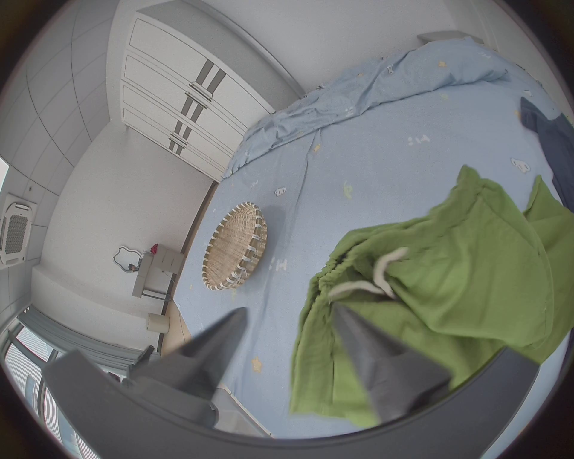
point (410,124) camera range: 26.6cm
depth order point (366,143) vs point (215,95) - farther: point (215,95)
point (248,281) camera range: 40.8cm
